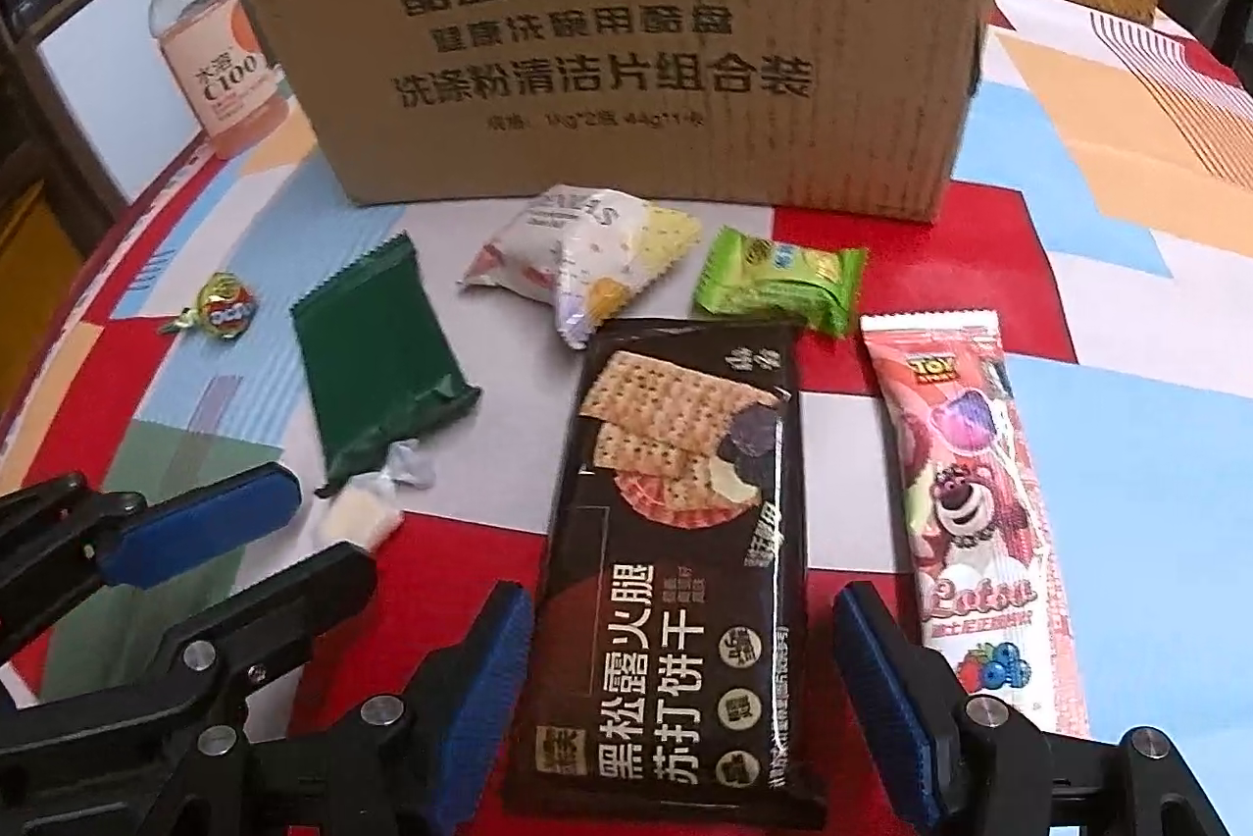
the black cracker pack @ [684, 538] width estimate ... 0.054 m.
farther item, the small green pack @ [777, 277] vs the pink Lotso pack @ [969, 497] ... The small green pack.
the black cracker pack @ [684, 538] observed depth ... 0.120 m.
